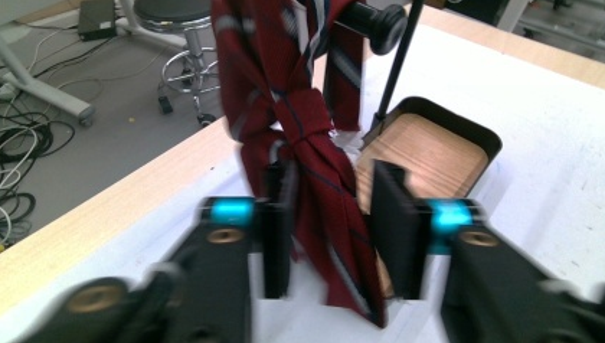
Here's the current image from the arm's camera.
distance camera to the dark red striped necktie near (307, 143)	11 cm
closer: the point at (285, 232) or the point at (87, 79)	the point at (285, 232)
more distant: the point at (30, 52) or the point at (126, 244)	the point at (30, 52)
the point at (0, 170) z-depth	110 cm
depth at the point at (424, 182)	27 cm
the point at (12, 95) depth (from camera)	134 cm
